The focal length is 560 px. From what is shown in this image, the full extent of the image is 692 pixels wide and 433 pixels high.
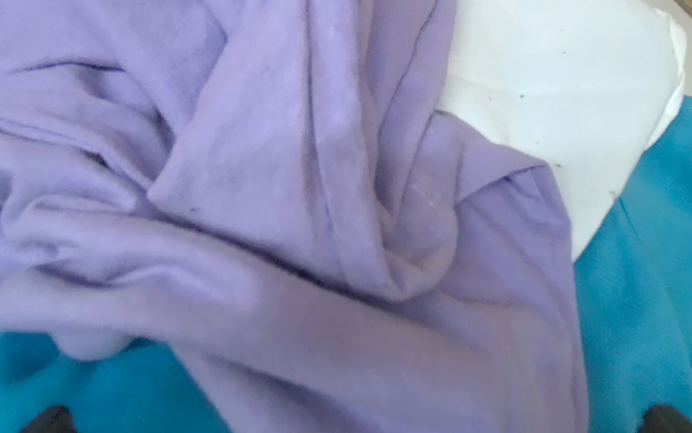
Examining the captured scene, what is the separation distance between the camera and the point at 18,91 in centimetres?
13.5

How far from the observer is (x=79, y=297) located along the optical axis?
0.119m

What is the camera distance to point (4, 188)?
0.426 ft

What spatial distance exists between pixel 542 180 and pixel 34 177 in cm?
14.2

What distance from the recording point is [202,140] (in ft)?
0.421

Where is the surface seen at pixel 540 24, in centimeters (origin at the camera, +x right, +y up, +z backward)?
(7.4, 6.8, -20.3)

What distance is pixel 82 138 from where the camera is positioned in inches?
5.06

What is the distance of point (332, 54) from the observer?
0.436 ft

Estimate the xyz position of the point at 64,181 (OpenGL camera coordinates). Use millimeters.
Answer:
(-62, 8, -126)

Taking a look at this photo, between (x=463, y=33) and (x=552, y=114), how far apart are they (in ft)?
0.139

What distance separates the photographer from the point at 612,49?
0.201 m

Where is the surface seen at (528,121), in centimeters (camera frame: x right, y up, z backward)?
(6.6, 3.3, -20.0)

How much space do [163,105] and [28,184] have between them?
0.033 meters

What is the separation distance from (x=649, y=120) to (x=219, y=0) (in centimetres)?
15.4

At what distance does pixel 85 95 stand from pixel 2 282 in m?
0.043

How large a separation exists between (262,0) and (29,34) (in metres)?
0.060

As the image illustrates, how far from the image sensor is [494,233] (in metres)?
0.172

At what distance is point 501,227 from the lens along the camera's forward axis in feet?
0.569
